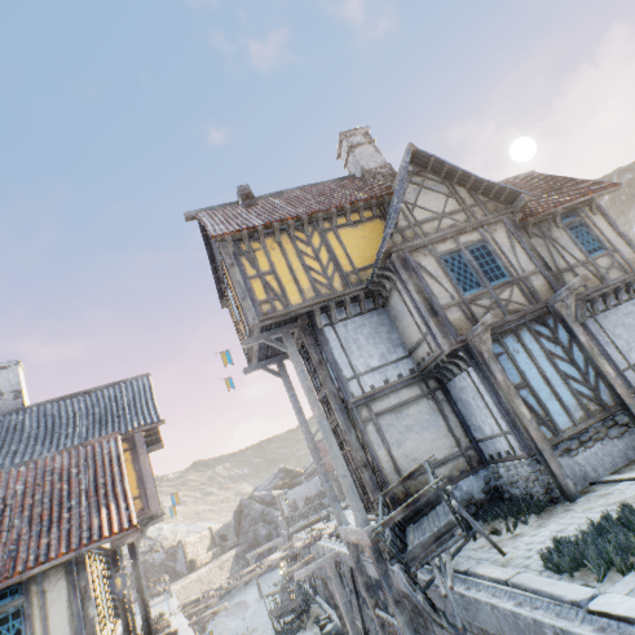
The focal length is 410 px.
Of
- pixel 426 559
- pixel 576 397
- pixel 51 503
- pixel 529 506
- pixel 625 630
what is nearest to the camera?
pixel 625 630

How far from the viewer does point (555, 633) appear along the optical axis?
196 inches

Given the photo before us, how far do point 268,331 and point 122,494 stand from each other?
589 centimetres

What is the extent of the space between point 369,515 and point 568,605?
27.0 ft

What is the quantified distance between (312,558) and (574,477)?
39.4 feet

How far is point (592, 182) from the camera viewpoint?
1488 cm

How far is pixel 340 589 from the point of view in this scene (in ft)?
50.8

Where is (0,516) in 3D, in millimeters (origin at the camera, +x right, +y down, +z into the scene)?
(-8137, 5049, 11165)

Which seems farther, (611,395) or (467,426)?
(467,426)

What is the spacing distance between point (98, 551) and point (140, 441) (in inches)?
188

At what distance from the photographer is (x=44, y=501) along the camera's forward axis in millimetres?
11508

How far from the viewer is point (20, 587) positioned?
9988mm

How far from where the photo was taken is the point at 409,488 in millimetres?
11331

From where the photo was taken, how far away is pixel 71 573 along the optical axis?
10.3m

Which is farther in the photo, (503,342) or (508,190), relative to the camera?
(508,190)

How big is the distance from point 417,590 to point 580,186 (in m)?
14.3

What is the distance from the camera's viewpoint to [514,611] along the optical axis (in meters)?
5.68

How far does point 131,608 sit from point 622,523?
18.1m

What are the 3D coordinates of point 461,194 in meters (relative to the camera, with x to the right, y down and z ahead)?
(4.49, -3.88, 12.60)

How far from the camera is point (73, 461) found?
12.8 metres

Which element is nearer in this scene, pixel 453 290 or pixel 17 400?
pixel 453 290

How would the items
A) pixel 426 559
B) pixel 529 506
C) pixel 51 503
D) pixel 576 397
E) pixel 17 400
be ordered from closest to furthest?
pixel 426 559 → pixel 529 506 → pixel 576 397 → pixel 51 503 → pixel 17 400

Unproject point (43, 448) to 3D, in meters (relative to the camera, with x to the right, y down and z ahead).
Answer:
(-10.21, 4.77, 15.96)
